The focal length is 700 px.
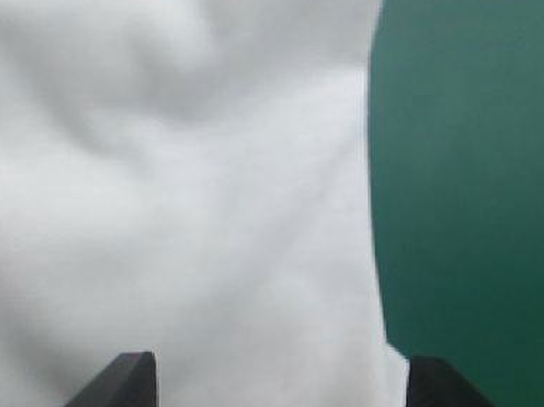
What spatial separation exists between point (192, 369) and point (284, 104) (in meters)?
0.059

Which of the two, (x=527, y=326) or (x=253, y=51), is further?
(x=527, y=326)

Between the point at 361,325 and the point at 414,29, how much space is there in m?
0.064

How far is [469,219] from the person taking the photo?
6.13 inches

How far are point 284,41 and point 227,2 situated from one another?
0.048ft

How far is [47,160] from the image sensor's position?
132 mm

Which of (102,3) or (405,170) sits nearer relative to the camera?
(102,3)

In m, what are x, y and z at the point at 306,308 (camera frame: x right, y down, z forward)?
(0.007, 0.023, 0.152)

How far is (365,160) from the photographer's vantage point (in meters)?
0.146

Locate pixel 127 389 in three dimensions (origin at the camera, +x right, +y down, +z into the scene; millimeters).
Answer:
(-21, 27, 102)

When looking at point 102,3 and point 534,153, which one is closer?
point 102,3

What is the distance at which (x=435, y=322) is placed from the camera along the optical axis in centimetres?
16.2

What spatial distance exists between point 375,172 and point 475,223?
2.7 cm

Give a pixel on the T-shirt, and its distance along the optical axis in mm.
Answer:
[107,169], 134 mm

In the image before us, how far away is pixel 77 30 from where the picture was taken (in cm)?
12.4

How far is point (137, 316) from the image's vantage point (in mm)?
143

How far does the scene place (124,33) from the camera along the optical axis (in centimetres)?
12.2

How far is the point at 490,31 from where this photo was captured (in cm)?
14.5
